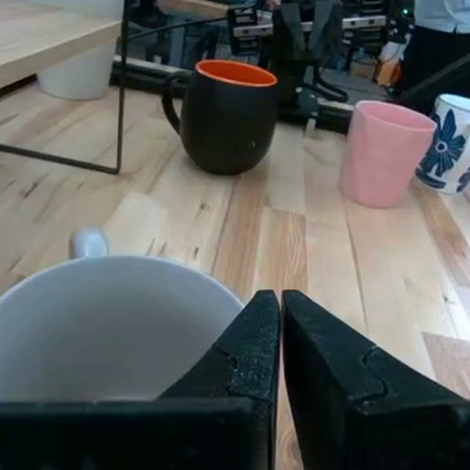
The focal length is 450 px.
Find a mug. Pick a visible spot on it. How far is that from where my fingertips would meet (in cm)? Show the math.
Where the fingertips would meet: pixel (280, 311), depth ≈ 11.0 cm
Mug: pixel (225, 122), depth ≈ 48.9 cm
Forward = object depth - fingertip depth = 48.9 - 11.0 = 37.9 cm
Right of the fingertips ≈ -2.3 cm
Down from the fingertips ≈ -13.8 cm
Total distance = sqrt(forward^2 + right^2 + down^2) = sqrt(37.9^2 + (-2.3)^2 + (-13.8)^2) = 40.4 cm
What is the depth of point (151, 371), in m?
0.243
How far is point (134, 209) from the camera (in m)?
0.449
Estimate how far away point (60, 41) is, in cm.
31.9
